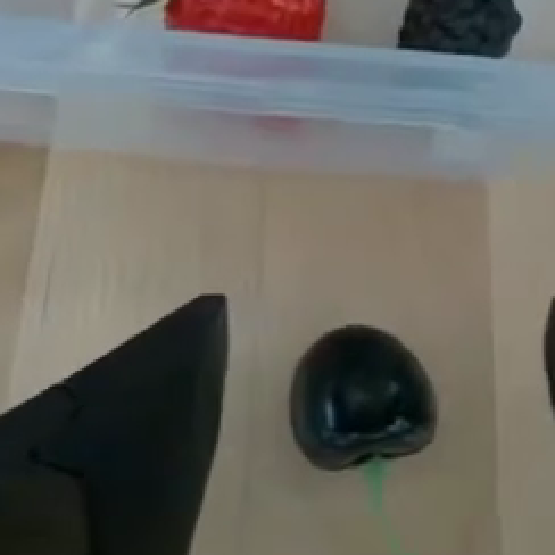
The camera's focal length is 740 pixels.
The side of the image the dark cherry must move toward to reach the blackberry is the right.
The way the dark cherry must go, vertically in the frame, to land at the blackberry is up.
